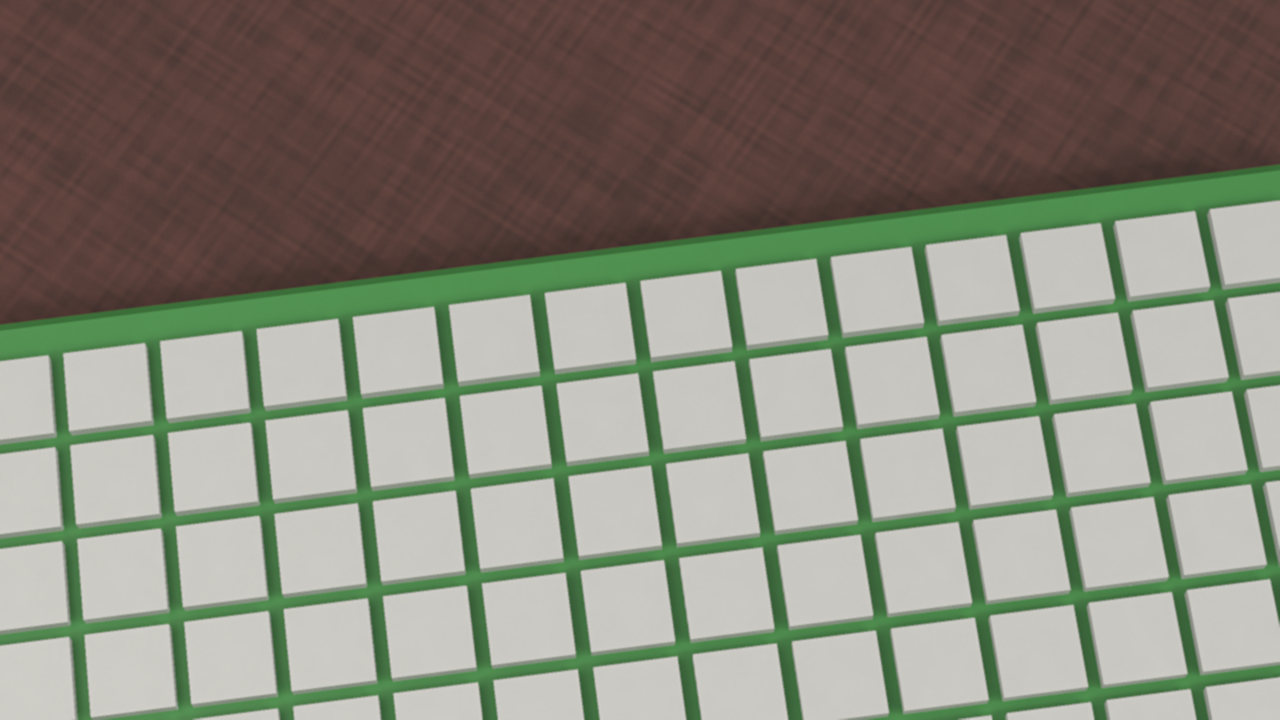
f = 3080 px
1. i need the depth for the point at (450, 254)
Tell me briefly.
Depth: 0.631m.
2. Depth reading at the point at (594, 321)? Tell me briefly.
0.605m, roughly.
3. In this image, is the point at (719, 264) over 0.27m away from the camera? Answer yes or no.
Yes.
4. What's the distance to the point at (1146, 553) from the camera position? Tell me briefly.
That's 0.590m.
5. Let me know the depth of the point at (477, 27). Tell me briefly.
I'd say 0.647m.
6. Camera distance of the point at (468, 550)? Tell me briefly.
Depth: 0.594m.
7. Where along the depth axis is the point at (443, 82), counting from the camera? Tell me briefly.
The depth is 0.643m.
